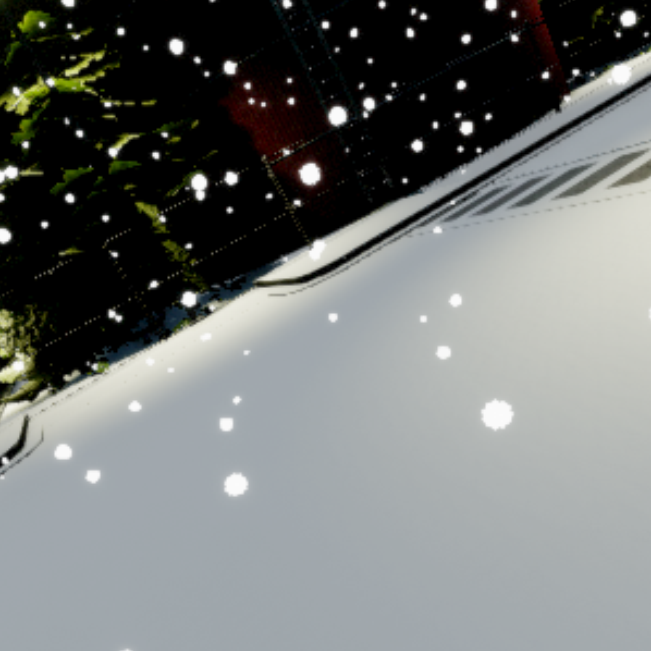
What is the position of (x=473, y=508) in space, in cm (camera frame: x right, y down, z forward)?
(100, 124, 450)

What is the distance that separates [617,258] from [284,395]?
4.55 metres

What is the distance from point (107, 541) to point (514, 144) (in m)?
19.0

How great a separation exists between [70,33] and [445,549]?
21.2 metres

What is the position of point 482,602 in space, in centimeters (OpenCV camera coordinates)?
(86, 152, 359)

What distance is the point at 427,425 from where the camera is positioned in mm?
6133

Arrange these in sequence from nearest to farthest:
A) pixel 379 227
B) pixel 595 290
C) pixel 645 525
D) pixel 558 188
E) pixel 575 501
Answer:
pixel 645 525
pixel 575 501
pixel 595 290
pixel 558 188
pixel 379 227

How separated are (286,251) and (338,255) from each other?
8.82 meters

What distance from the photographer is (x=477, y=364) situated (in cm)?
690

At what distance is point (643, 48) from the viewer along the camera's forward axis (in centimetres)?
3245

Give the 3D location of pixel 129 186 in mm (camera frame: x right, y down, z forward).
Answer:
(-5639, -3918, 21872)

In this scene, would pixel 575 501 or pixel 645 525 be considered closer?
pixel 645 525

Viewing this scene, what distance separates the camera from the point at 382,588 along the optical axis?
4.17m

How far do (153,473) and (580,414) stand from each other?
6025 mm

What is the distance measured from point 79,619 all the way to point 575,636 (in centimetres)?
468

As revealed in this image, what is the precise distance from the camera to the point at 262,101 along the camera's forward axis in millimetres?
24368

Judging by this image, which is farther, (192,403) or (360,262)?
(360,262)

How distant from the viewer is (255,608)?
15.5 feet

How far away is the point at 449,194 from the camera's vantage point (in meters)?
18.2

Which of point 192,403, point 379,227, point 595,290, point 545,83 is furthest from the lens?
point 545,83

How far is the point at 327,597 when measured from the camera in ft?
14.4

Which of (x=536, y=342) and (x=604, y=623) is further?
(x=536, y=342)

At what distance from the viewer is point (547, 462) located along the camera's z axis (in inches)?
180
